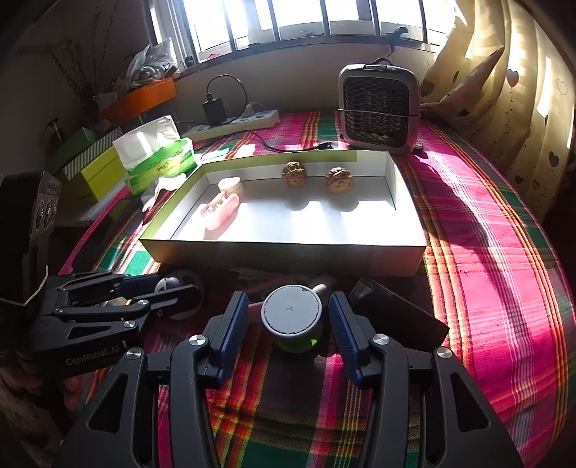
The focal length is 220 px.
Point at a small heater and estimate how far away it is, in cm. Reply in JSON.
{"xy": [378, 108], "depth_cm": 24.1}
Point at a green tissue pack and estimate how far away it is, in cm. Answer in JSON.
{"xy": [155, 151], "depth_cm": 33.6}
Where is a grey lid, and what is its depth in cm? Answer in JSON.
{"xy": [292, 315], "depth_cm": 11.6}
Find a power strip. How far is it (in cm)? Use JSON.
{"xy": [238, 122], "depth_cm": 45.2}
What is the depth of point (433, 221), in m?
0.183
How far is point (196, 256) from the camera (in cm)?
17.6
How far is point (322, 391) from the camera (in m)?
0.109
